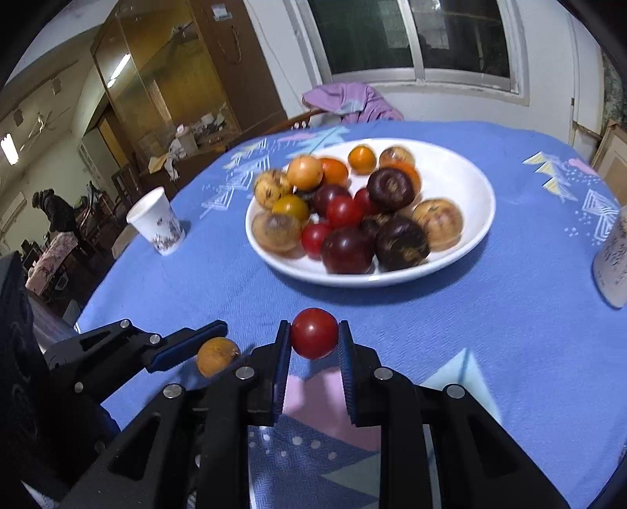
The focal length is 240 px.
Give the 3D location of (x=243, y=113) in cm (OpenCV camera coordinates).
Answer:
(-35.7, -76.2, 98.3)

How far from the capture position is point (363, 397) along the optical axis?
74 mm

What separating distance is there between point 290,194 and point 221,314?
0.445 feet

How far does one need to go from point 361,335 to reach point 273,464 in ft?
0.366

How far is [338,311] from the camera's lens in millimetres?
184

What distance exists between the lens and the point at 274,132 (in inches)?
37.72

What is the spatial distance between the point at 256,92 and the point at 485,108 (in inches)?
46.48

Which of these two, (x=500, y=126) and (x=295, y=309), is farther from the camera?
(x=500, y=126)

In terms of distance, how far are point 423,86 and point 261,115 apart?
0.873 metres

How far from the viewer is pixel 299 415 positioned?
0.454ft

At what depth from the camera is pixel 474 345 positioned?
0.438 feet

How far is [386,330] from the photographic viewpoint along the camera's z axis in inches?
6.41

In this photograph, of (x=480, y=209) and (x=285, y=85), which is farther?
(x=285, y=85)

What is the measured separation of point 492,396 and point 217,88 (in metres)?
1.298

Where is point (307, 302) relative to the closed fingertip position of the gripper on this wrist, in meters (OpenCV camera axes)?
(-0.007, -0.008, 0.068)

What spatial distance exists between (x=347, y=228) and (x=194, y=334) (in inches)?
5.01

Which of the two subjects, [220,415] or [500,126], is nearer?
[220,415]

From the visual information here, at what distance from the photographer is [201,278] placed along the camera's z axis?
0.256 m

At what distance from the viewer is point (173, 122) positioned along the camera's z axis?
1.368 meters

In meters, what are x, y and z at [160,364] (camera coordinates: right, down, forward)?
(-0.091, 0.058, 0.113)

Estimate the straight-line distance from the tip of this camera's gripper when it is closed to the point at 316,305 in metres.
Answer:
0.064

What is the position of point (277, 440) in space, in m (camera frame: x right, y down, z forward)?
(-0.025, 0.115, 0.129)

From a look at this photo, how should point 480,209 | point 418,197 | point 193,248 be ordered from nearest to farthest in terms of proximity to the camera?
point 480,209
point 418,197
point 193,248

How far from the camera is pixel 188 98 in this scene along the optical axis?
1170 millimetres

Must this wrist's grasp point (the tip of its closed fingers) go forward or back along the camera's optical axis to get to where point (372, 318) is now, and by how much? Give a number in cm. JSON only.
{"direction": "forward", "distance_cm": 4.2}

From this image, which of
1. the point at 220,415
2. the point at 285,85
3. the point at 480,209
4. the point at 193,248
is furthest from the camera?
the point at 285,85

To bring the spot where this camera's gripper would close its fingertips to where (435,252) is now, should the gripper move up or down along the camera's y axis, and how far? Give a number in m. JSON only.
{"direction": "up", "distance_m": 0.048}
